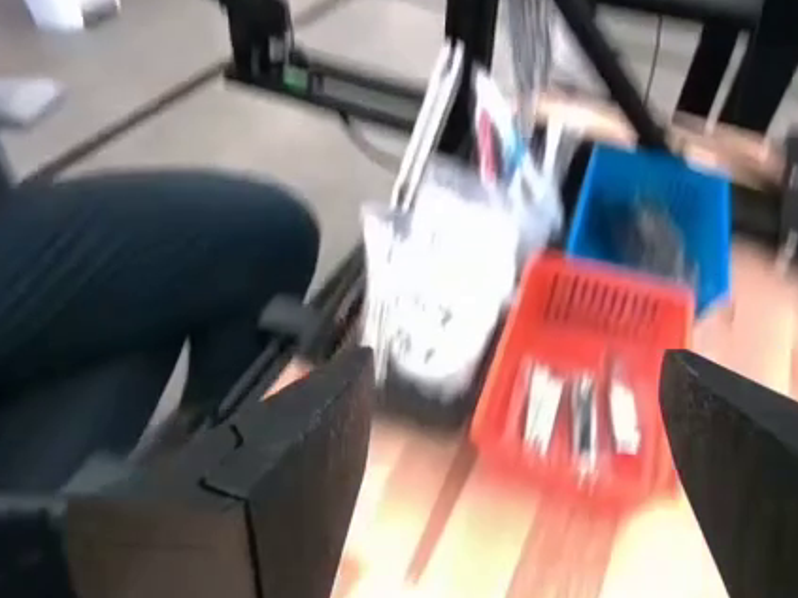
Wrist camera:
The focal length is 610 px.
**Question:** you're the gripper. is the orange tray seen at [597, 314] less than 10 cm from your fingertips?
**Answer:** Nope

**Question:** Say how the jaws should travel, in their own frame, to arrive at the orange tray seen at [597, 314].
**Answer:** 8.5 cm right; 12.5 cm down; 29.4 cm forward

